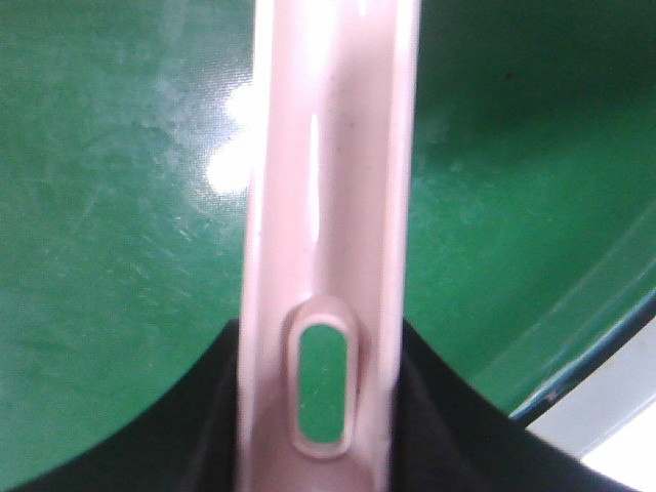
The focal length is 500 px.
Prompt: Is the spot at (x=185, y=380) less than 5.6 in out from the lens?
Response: Yep

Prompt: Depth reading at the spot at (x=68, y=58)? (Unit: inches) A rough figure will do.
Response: 8

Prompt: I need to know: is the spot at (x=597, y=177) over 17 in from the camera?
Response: Nope

